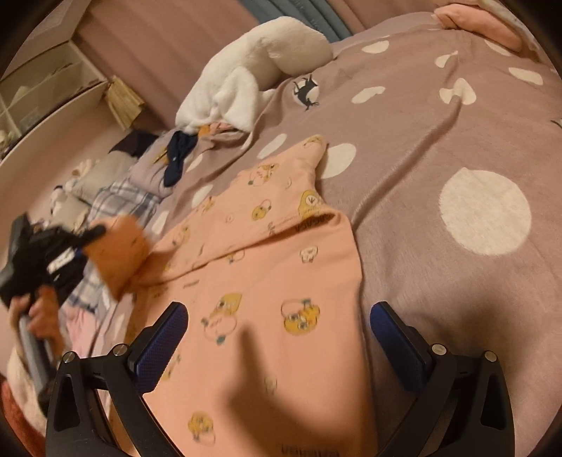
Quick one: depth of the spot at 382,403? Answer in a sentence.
It's 6.7 centimeters away.
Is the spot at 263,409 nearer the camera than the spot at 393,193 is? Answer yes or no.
Yes.
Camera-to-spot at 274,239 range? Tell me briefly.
Around 17.3 centimeters.
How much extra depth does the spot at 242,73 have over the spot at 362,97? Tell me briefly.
Around 11.6 centimeters deeper.
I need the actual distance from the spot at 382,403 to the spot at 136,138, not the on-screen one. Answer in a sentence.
I get 161.2 centimeters.
